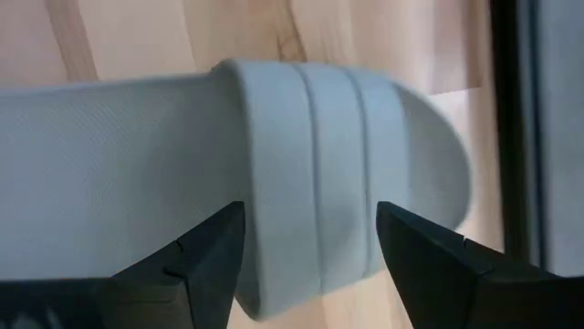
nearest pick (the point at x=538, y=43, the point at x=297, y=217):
the point at x=297, y=217
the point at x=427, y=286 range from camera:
75 millimetres
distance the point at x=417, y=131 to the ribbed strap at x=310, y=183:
82 millimetres
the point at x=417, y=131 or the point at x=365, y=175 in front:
the point at x=365, y=175
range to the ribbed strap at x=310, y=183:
108 millimetres
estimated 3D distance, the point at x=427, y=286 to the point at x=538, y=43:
198 millimetres
